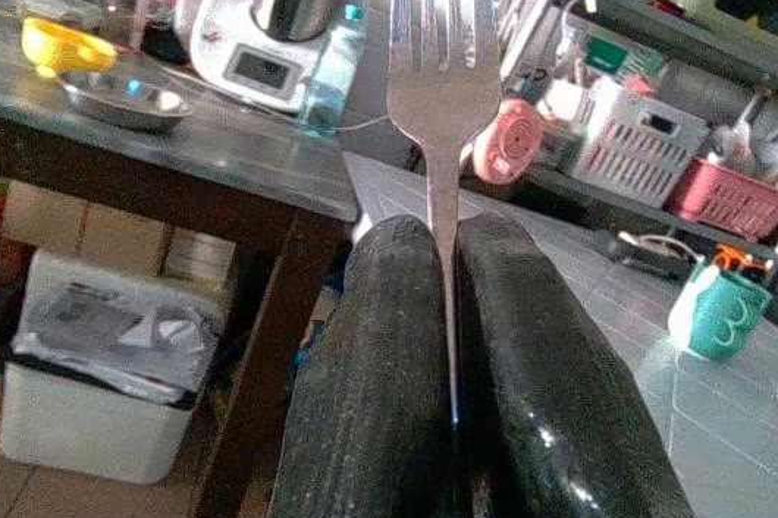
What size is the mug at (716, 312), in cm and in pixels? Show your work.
Physical size ~ 10.8 cm
Opposite edges: (695, 352), (738, 273)
Apparent size = sqrt((738 - 695)**2 + (352 - 273)**2) = 90 px
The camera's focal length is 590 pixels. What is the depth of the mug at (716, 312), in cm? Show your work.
Distance from the camera = focal length * physical size / apparent size = 590 * 10.8 / 90 = 70.8 cm
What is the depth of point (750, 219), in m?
1.223
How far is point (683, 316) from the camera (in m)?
0.694
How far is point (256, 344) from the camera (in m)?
0.801
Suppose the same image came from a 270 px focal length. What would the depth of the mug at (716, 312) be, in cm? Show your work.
Distance from the camera = focal length * physical size / apparent size = 270 * 10.8 / 90 = 32.4 cm
